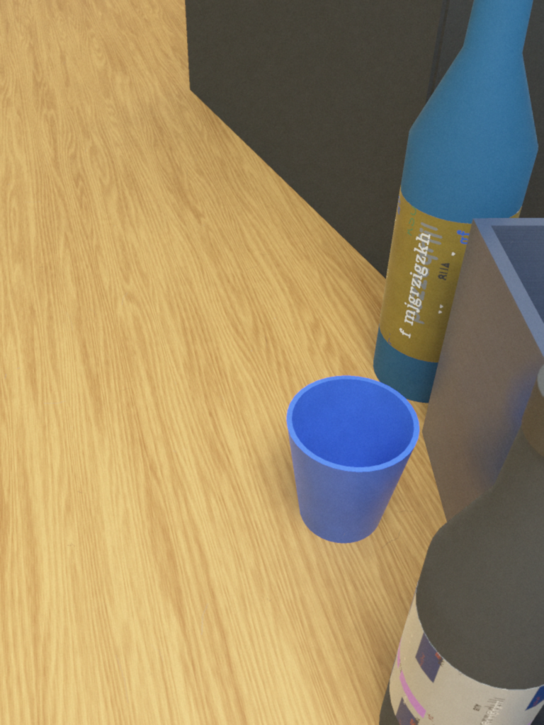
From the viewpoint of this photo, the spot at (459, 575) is 0.235 m away.
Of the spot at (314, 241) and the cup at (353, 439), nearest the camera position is the cup at (353, 439).
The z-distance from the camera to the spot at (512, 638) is 0.227 m.
